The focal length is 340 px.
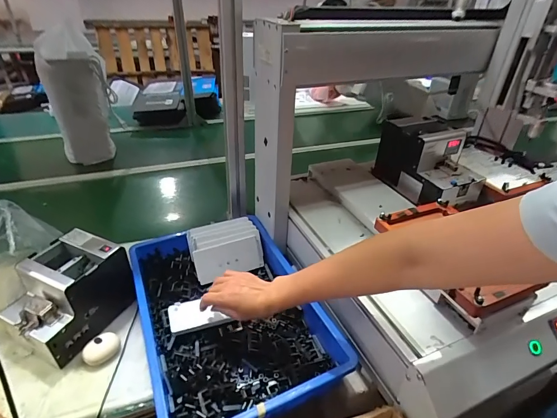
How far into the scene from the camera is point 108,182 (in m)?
1.118

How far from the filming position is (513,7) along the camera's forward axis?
0.637 m

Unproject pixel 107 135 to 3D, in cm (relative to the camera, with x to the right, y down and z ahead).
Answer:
(-58.6, -25.0, 116.4)

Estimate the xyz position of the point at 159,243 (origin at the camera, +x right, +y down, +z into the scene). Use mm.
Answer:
(-259, 74, 741)

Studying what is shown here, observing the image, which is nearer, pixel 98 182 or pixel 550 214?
pixel 550 214

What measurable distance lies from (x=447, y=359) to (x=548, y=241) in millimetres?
246

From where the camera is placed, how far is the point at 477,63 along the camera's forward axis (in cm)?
69.5

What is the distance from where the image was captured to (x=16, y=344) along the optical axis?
1.976 feet

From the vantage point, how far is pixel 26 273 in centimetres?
56.9

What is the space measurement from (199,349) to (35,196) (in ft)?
2.697

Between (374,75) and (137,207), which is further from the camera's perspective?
(137,207)

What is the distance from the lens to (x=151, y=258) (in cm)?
73.9

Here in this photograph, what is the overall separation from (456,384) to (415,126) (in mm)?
516

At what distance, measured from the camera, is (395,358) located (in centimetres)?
47.4

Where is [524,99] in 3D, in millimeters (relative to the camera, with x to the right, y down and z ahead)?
(488, -218, 673)

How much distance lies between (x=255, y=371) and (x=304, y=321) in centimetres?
13.0

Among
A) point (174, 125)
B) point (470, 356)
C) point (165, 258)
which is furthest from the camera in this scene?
point (174, 125)

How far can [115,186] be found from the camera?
1.127m

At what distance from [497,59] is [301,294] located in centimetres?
62.0

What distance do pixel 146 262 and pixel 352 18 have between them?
2.089 feet

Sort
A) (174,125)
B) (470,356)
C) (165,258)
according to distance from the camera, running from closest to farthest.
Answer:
(470,356) < (165,258) < (174,125)

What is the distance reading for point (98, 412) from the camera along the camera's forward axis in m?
0.523

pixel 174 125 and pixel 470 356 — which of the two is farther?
pixel 174 125
